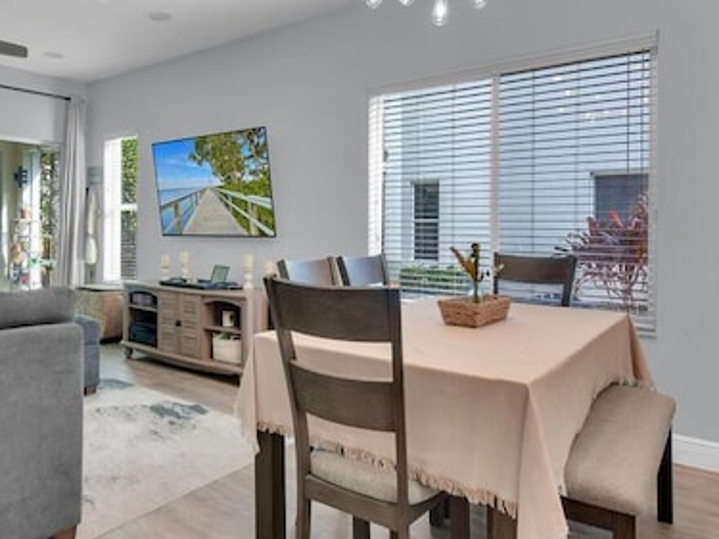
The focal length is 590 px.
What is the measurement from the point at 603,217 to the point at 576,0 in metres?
1.18

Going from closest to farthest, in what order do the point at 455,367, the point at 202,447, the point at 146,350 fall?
the point at 455,367, the point at 202,447, the point at 146,350

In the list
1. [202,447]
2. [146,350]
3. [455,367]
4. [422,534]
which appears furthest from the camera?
[146,350]

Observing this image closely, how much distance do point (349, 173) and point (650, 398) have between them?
2457 mm

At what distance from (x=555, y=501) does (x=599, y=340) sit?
0.80m

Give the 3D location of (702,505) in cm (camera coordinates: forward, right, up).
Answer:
(284, 140, -98)

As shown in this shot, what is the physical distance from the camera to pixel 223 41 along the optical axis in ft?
15.6

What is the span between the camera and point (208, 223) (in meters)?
5.04

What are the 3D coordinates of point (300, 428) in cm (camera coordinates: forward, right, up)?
(174, -18, -46)

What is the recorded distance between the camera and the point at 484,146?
3753 millimetres

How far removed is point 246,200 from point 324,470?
3.31 metres

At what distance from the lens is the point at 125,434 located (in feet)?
10.3

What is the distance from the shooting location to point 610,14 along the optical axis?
330 cm

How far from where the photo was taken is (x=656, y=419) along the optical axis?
214 centimetres

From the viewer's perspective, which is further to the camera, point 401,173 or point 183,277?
point 183,277

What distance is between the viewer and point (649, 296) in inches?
131

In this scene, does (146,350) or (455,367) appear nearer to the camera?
(455,367)

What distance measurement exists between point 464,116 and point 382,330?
8.65ft

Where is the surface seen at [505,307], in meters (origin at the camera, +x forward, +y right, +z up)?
(2.36, 0.52, -0.14)

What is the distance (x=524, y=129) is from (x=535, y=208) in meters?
0.46

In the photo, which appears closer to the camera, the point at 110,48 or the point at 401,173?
the point at 401,173

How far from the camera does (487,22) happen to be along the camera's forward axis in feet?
11.9

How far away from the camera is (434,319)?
2.33m
